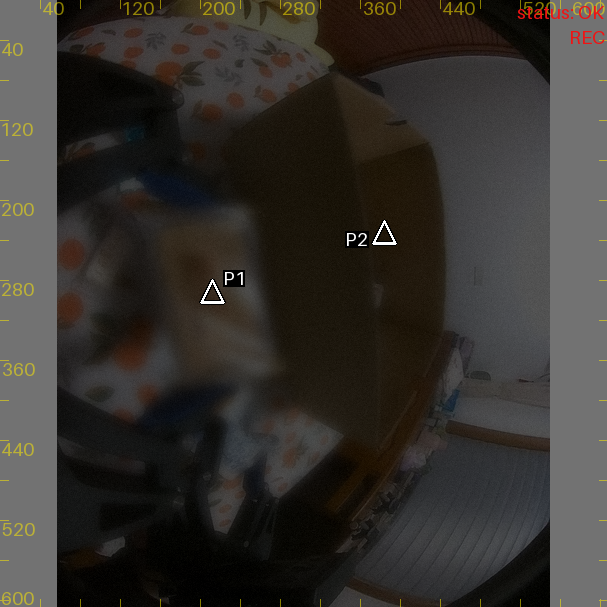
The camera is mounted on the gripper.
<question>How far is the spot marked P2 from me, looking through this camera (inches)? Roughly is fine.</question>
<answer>13 in</answer>
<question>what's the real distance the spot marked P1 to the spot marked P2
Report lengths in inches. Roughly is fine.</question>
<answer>12 in</answer>
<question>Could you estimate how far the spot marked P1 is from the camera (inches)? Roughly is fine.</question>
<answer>4 in</answer>
